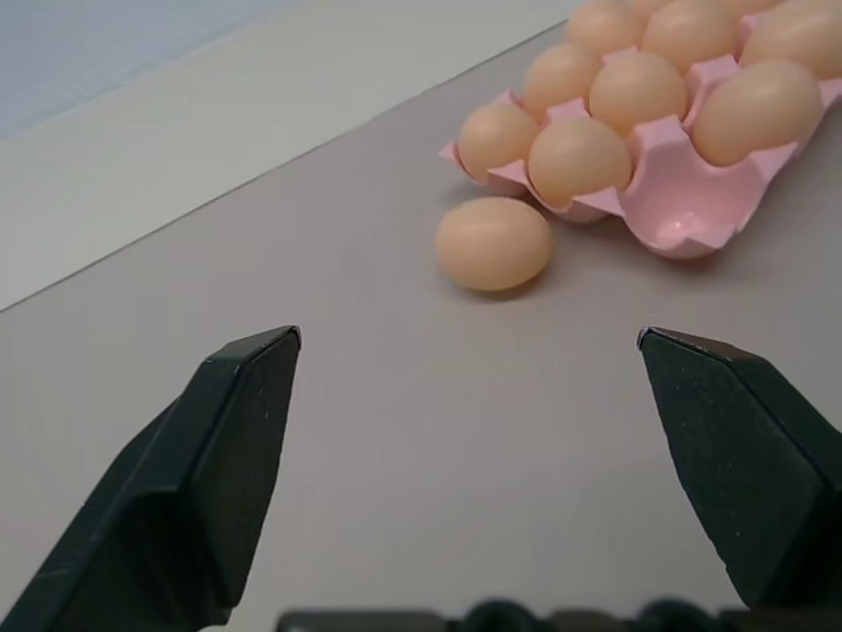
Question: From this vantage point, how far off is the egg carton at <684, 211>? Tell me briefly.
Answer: From the viewpoint of this photo, the egg carton at <684, 211> is 8.4 inches away.

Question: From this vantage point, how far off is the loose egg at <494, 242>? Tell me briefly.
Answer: From the viewpoint of this photo, the loose egg at <494, 242> is 8.3 inches away.

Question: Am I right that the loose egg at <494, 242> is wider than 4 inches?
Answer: No

